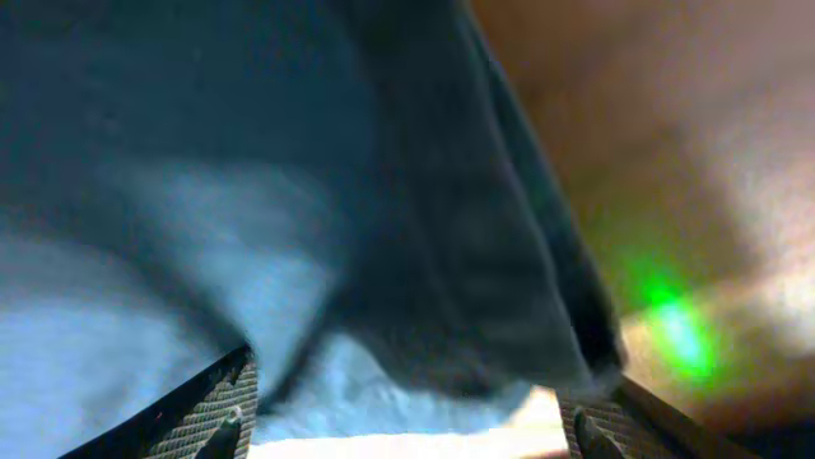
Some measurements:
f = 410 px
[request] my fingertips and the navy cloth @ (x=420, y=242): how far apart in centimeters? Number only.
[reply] 4.1
